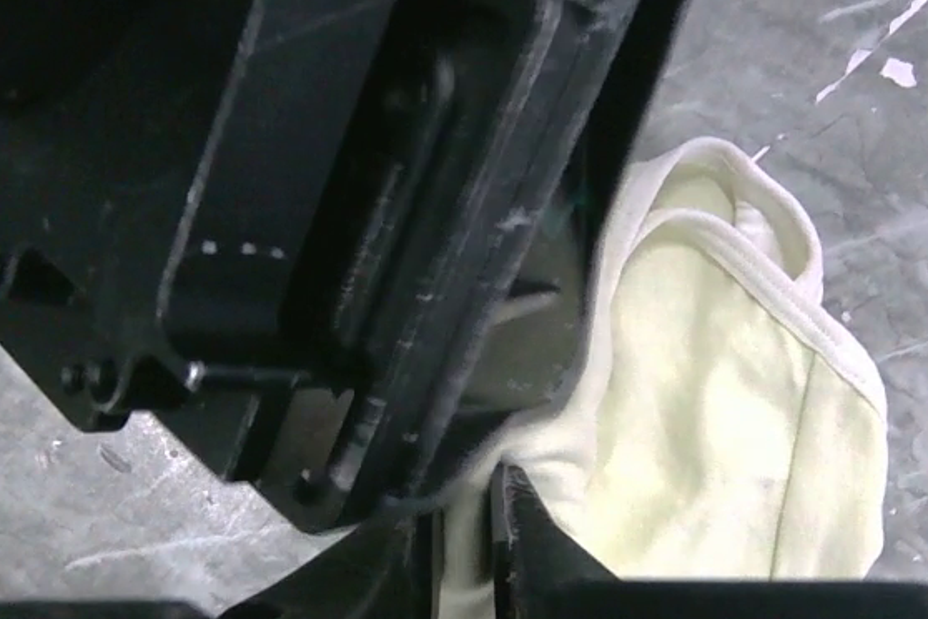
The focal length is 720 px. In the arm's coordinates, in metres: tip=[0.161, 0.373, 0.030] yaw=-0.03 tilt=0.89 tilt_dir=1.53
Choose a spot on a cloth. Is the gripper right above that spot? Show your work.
Cloth: pixel (705, 465)
Going straight down, the gripper lands at: (475, 471)
Error right in the picture: about 0.052 m
Error up in the picture: about 0.002 m
Picture right, in the arm's axes = (cos(yaw), sin(yaw)) = (cos(-0.03), sin(-0.03)) = (1.000, -0.030)
Picture up, in the arm's axes = (-sin(yaw), cos(yaw)) = (0.030, 1.000)
Move = error right * picture right + error up * picture up = 0.052 * (1.000, -0.030) + 0.002 * (0.030, 1.000) = (0.052, 0.000) m
Target = tip + move = (0.161, 0.373) + (0.052, 0.000) = (0.213, 0.373) m
Length of the move = sqrt(0.052^2 + 0.000^2) = 0.052 m
Lined up (within 0.02 m)? 0.052 >= 0.02, so no
